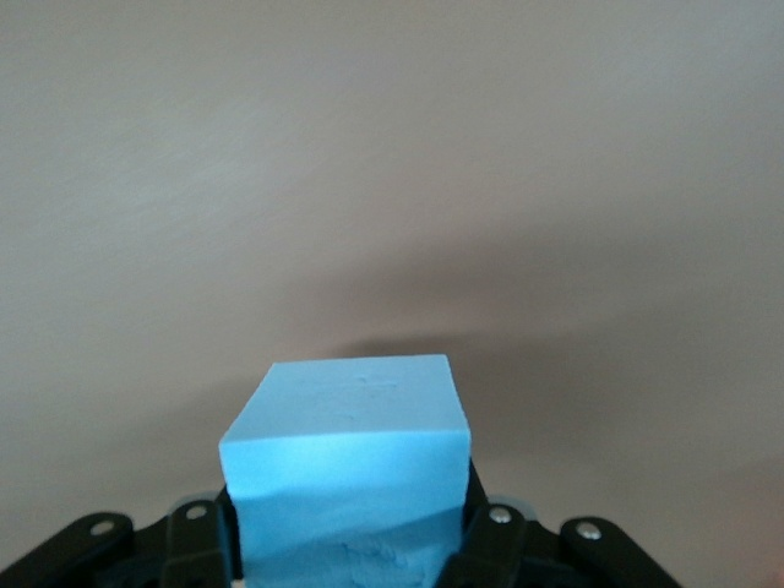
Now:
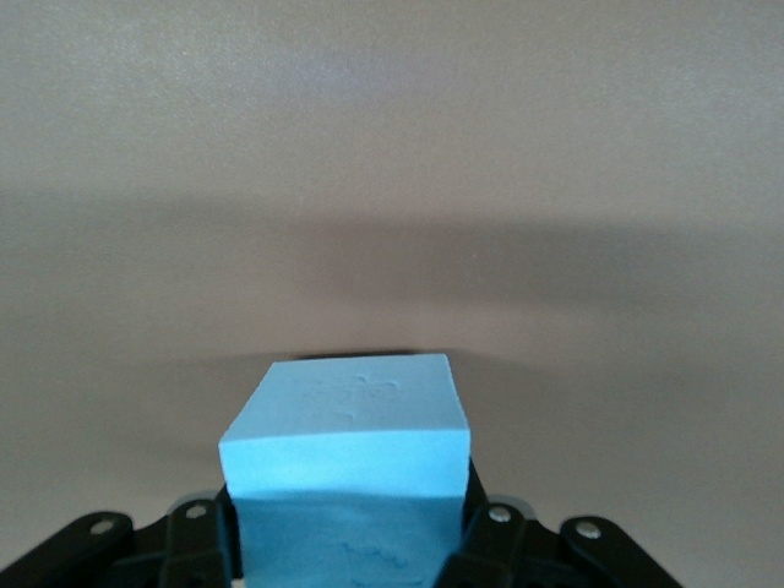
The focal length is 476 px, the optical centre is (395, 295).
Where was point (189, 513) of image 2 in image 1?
on the gripper
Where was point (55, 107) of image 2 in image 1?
[584, 43]
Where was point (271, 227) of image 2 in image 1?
[742, 80]
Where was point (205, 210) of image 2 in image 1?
[694, 83]
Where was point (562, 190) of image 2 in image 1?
out of view
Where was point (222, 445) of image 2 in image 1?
moved
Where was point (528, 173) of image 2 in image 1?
out of view
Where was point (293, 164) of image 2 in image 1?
[751, 27]
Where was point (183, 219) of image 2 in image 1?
[680, 96]
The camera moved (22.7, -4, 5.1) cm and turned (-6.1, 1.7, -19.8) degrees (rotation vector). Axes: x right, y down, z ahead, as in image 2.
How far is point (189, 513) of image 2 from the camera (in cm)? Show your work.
In image 1: it moves with the camera, so can't triangulate
Estimated depth: about 11.3 cm
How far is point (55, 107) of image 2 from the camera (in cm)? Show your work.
In image 1: (584, 43)
Lens distortion: small
Without the rotation = (584, 43) rotated by (6.1, -1.7, 19.8) degrees = (664, 62)
Parallax in x = 664 - 55 = 609 px
Pixels from centre = 664 - 395 = 269 px
Depth = (focal length * move right - pixels from centre * move ahead) / parallax = (476 * 22.7 - 269 * 5.1) / 609 = (10805.2 - 1371.9) / 609 = 9433.3 / 609 = 15.5 cm
